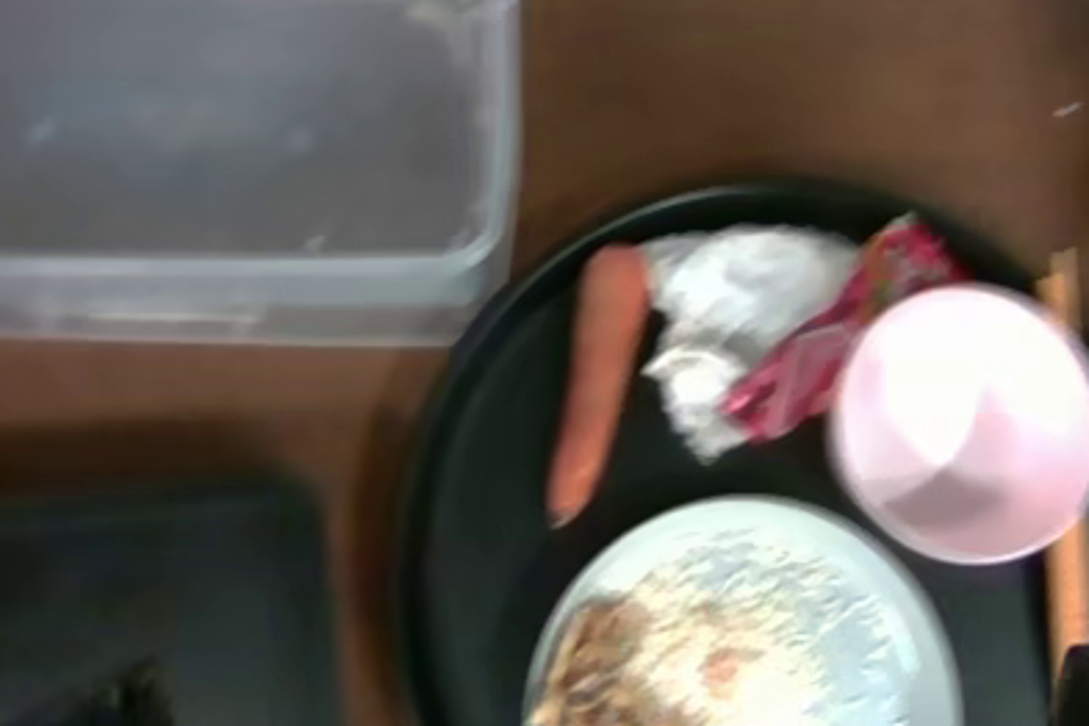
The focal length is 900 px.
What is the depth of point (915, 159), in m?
0.466
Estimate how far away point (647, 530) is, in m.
0.392
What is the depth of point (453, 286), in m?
0.395
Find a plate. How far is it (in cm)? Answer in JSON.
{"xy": [746, 696], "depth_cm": 39.2}
